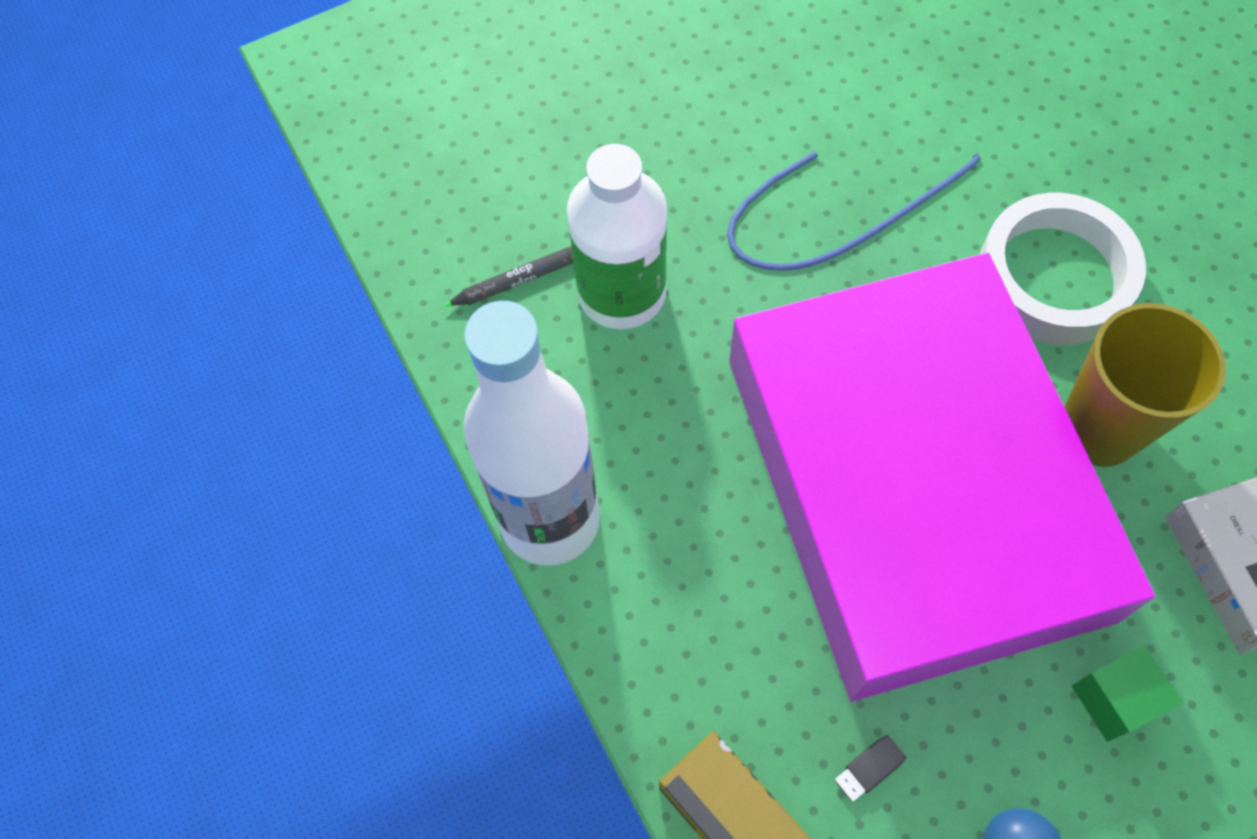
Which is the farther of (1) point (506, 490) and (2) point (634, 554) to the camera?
(2) point (634, 554)

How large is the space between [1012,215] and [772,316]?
0.19m

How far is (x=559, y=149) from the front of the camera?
80.6cm

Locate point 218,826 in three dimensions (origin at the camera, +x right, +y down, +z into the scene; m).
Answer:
(-0.479, 0.475, 1.358)

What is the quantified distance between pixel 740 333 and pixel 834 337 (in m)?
0.05

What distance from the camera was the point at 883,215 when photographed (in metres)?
0.78

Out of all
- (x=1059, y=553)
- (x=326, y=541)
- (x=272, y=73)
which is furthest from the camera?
(x=326, y=541)

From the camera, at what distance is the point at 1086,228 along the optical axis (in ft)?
2.48

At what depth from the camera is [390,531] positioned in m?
1.50

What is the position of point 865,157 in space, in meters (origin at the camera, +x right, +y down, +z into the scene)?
(0.162, -0.179, 0.797)

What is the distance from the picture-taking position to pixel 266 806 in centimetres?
136.6

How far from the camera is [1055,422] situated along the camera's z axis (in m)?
0.65

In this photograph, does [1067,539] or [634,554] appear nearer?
[1067,539]

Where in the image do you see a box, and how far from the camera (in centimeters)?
[930,476], 63.8 centimeters

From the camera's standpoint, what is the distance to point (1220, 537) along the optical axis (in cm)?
65.1

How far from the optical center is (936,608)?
0.61m

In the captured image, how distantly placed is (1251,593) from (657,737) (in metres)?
0.34

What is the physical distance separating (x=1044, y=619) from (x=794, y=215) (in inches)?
12.40
